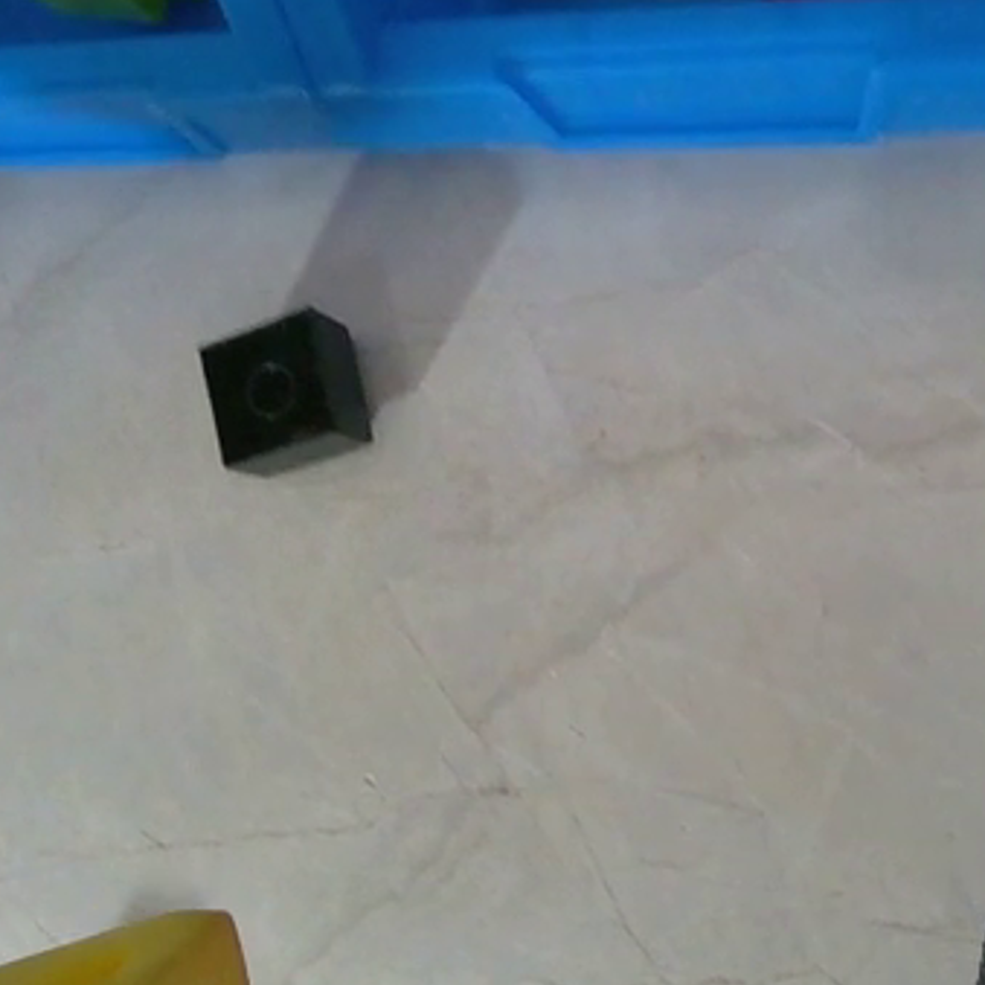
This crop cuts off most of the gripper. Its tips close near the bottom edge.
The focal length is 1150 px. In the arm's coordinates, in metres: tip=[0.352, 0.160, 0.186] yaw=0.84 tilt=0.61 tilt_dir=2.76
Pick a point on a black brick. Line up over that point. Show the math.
Black brick: pixel (286, 390)
Spot straight below the gripper: (784, 774)
Offset right in the picture ~ -0.112 m
Offset up in the picture ~ 0.089 m
Picture right, in the arm's axes = (cos(yaw), sin(yaw)) = (cos(0.84), sin(0.84)) = (0.667, 0.745)
Picture up, in the arm's axes = (-sin(yaw), cos(yaw)) = (-0.745, 0.667)
Move = offset right * picture right + offset up * picture up = -0.112 * (0.667, 0.745) + 0.089 * (-0.745, 0.667) = (-0.141, -0.024) m
Target = tip + move = (0.352, 0.160) + (-0.141, -0.024) = (0.211, 0.136) m
Length of the move = sqrt((-0.141)**2 + (-0.024)**2) = 0.143 m
Lined up to begin with (within 0.02 m)? 0.143 >= 0.02, so no
